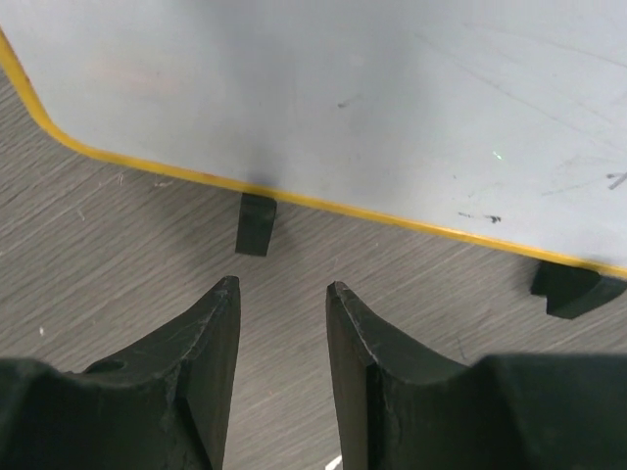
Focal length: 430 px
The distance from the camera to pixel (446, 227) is 17.0 centimetres.
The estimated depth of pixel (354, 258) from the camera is 19.8 centimetres.
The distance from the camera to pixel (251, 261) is 19.5 centimetres.
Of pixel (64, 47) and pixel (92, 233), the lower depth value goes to pixel (64, 47).
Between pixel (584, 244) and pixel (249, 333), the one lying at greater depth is pixel (249, 333).
